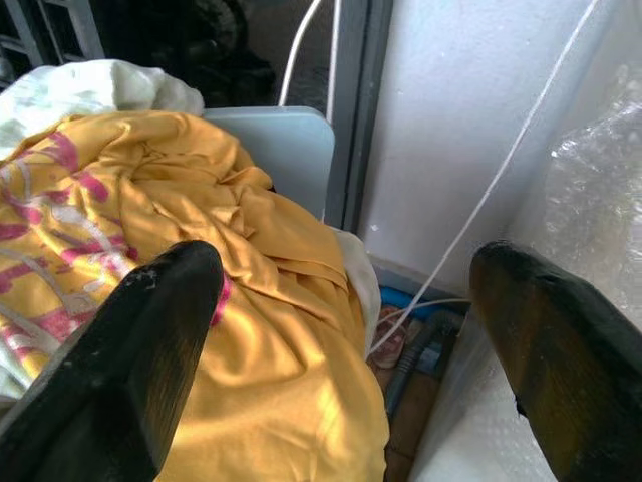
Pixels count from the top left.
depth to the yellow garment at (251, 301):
24 cm
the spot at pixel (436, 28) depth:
70 cm
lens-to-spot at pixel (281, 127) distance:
45 cm
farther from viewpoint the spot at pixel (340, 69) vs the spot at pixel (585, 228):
the spot at pixel (340, 69)
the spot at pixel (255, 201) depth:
32 cm
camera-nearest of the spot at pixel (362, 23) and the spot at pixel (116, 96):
the spot at pixel (116, 96)
